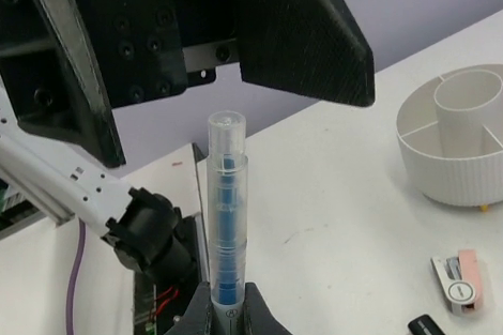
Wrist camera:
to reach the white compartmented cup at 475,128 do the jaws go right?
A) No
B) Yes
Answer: B) Yes
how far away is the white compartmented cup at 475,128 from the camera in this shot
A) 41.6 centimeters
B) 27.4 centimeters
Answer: A) 41.6 centimeters
